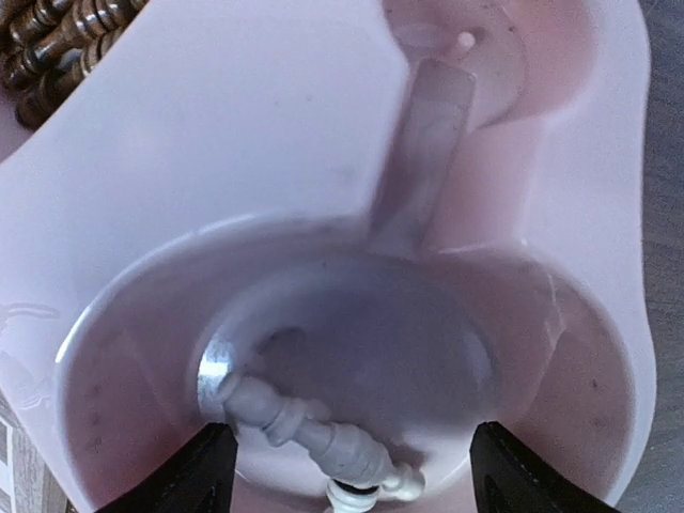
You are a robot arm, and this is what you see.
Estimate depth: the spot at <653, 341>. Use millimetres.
Estimated at 105mm.
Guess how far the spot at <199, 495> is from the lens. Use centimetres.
Looks like 6.9cm.
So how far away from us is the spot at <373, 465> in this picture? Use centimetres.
The camera is 9.0cm from the spot at <373, 465>.
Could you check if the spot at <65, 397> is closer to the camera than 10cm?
Yes.
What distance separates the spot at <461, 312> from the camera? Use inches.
About 3.5in.
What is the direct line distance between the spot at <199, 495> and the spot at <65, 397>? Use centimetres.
Around 4.0cm, point to point.
